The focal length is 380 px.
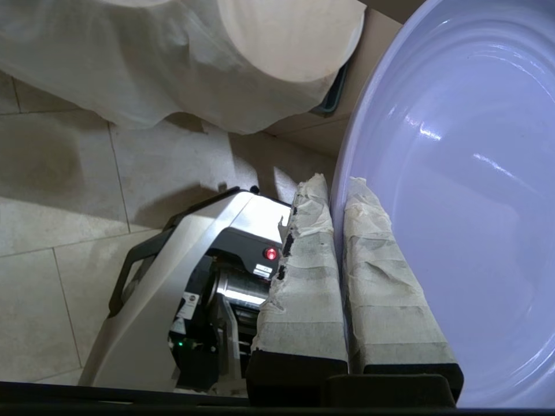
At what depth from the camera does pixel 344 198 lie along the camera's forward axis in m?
0.123

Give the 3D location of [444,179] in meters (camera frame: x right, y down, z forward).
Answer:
(0.075, -0.013, 0.163)

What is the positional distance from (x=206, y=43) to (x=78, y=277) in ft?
2.340

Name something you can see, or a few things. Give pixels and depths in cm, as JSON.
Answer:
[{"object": "wrinkled white cloth", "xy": [163, 70], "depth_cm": 62.1}, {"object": "plate", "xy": [510, 202], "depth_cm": 17.3}]

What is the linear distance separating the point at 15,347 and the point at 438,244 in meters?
1.107

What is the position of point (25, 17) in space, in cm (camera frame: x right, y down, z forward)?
(-34.1, -25.9, 52.6)

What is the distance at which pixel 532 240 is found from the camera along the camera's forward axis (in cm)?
17.7

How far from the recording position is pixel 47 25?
1.759 feet

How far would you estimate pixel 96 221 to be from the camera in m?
0.980

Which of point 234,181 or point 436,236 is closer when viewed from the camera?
point 436,236

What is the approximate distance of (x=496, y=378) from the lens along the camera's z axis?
0.170 m

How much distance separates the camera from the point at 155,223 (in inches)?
40.45

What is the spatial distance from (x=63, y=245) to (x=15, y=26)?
572 mm

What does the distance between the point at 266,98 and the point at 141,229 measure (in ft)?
1.854

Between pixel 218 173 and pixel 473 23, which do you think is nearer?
pixel 473 23

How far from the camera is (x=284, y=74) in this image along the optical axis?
0.596 m

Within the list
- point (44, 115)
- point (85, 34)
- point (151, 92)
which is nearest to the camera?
point (85, 34)

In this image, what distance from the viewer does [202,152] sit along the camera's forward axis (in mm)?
1046
